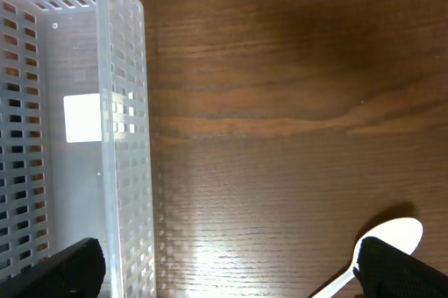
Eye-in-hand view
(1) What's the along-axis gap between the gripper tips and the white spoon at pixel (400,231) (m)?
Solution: About 0.118 m, forward only.
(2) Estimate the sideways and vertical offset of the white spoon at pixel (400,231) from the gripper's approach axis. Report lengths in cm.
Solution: It's 14.5 cm to the right and 8.4 cm down.
